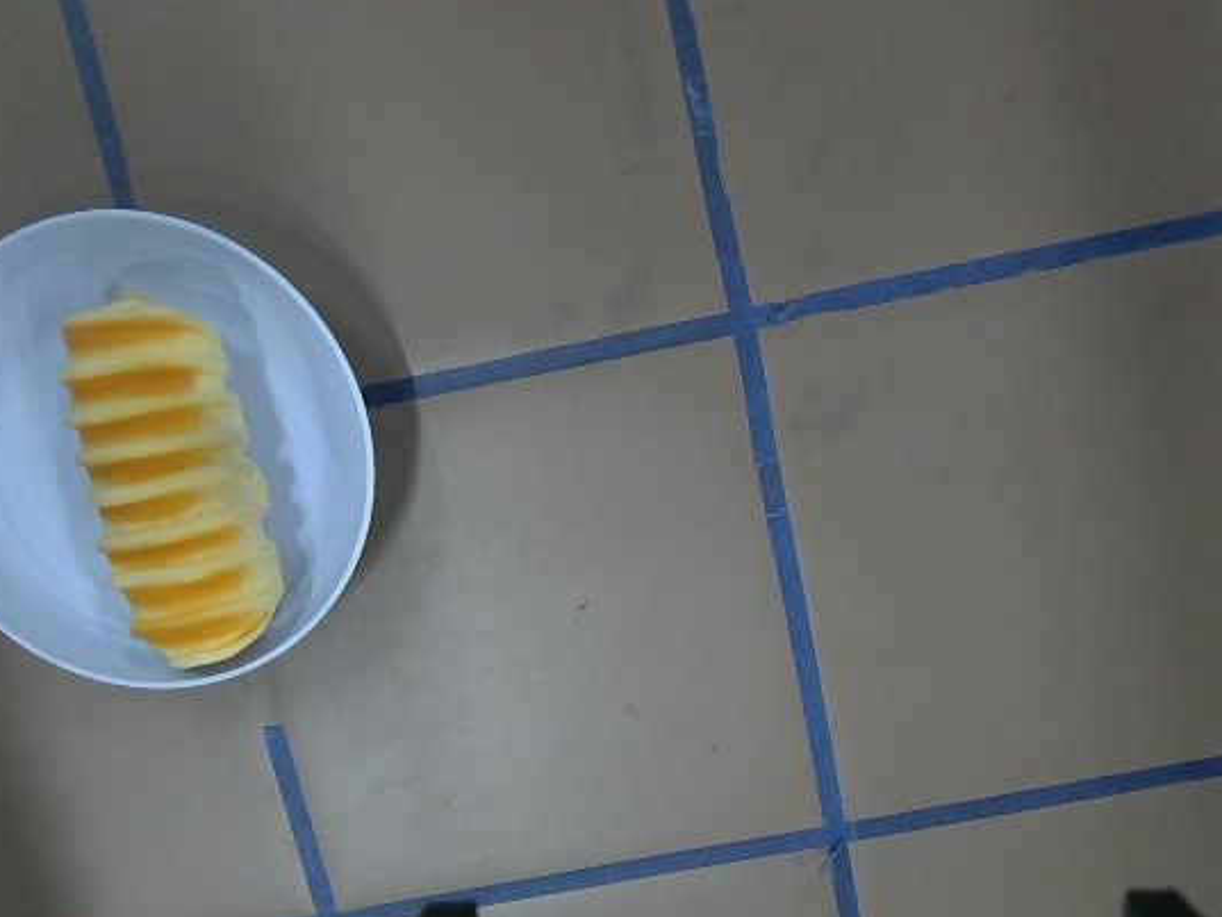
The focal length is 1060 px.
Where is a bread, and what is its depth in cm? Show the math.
Pixel: (174, 481)
Edge pixels: (126, 297), (221, 658)
Span in the image = sqrt((221 - 126)^2 + (658 - 297)^2) = 373 px
Actual span ≈ 15.1 cm
Distance from the camera = focal length * actual span / span in the image = 1060 * 15.1 / 373 = 42.9 cm
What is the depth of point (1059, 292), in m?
0.446
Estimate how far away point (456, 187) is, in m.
0.441
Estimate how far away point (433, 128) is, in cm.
43.6
